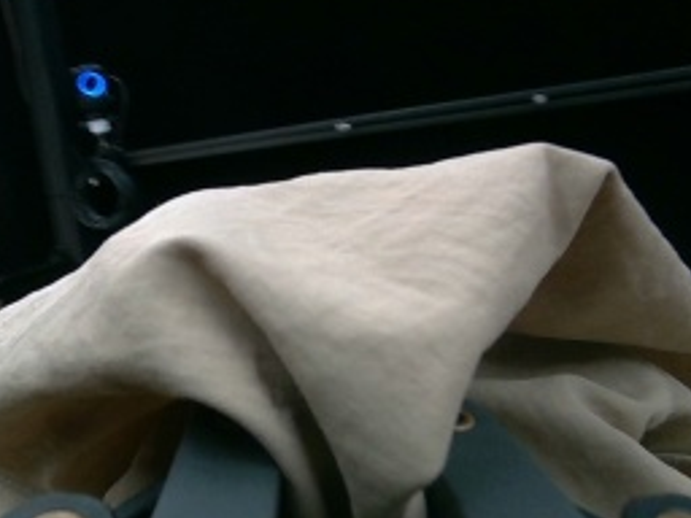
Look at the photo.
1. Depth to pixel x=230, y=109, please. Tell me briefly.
Pixel x=230, y=109 lies at roughly 4.8 ft from the camera.
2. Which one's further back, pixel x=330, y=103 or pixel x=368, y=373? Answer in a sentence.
From the camera's viewpoint, the farther of pixel x=330, y=103 and pixel x=368, y=373 is pixel x=330, y=103.
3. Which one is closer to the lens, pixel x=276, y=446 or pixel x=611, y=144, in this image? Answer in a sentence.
Of pixel x=611, y=144 and pixel x=276, y=446, the one nearer the lens is pixel x=276, y=446.
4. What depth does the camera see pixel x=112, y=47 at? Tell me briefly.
The depth at pixel x=112, y=47 is 4.9 ft.
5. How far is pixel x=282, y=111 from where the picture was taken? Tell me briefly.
The camera is separated from pixel x=282, y=111 by 4.8 ft.
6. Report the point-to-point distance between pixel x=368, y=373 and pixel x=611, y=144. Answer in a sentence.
Measured in 3D, the distance from pixel x=368, y=373 to pixel x=611, y=144 is 4.6 ft.
